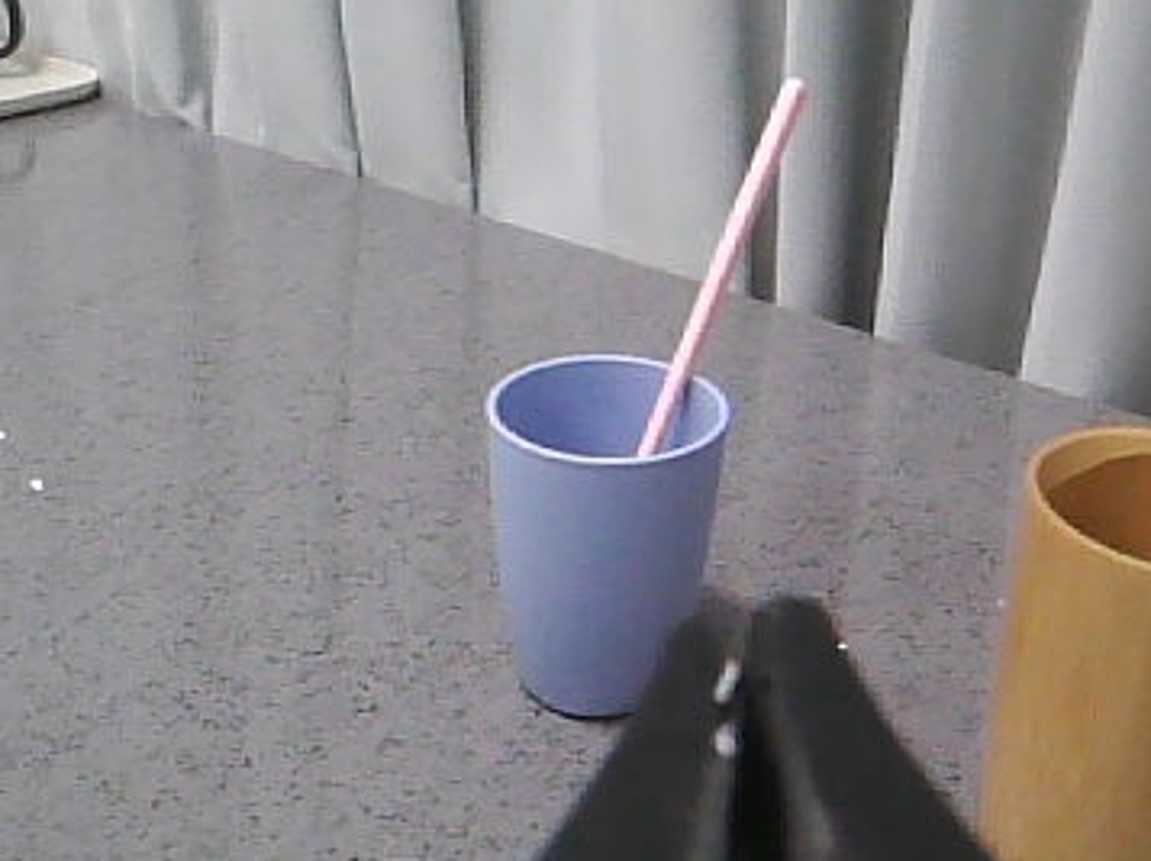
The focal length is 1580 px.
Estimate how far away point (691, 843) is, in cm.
8.2
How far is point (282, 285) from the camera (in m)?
0.852
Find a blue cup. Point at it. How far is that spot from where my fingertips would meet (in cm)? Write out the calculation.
Where the fingertips would meet: pixel (774, 730), depth ≈ 11.7 cm
Blue cup: pixel (604, 524), depth ≈ 49.1 cm
Forward = object depth − fingertip depth = 49.1 − 11.7 = 37.4 cm
Right of the fingertips ≈ -4.3 cm
Down from the fingertips ≈ 3.9 cm
Distance = √(forward² + right² + down²) = √(37.4² + (-4.3)² + 3.9²) = 37.8 cm
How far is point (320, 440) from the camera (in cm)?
69.7
